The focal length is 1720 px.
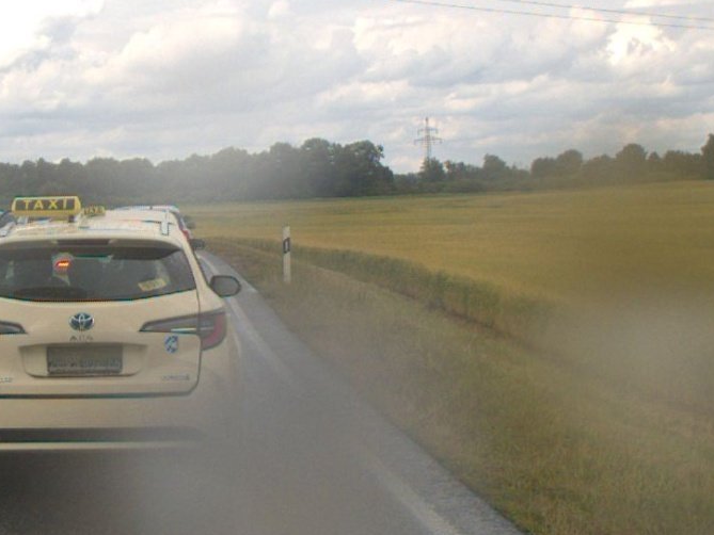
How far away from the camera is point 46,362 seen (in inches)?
340

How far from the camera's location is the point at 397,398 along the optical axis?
1383 centimetres

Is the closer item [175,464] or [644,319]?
[175,464]

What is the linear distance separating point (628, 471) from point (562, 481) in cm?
48

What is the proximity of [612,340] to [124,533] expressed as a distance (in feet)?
48.0

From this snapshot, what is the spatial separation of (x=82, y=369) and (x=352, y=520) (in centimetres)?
153

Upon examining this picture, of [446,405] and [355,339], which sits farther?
[355,339]

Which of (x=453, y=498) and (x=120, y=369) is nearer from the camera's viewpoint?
(x=120, y=369)

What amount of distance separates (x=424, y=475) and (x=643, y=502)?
1.56m

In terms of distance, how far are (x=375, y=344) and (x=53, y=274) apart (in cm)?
696

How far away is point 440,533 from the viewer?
832 centimetres

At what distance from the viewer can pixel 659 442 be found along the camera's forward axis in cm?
1260

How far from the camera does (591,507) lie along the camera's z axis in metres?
9.09

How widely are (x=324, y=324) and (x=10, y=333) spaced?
40.5 feet

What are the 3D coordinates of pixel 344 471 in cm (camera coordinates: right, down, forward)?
(-8, 113, 1014)

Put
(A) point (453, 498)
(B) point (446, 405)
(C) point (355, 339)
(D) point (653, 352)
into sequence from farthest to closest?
(D) point (653, 352) > (C) point (355, 339) > (B) point (446, 405) > (A) point (453, 498)

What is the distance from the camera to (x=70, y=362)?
8666mm

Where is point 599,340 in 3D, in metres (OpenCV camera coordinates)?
(3.03, 0.88, 22.50)

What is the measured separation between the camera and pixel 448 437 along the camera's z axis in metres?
11.5

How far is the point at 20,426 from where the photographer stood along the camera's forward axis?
28.2 feet

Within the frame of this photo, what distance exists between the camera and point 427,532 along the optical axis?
8364 millimetres

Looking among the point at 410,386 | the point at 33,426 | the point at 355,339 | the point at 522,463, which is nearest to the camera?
the point at 33,426

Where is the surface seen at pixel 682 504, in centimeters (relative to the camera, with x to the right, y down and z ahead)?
(162, 114, 907)
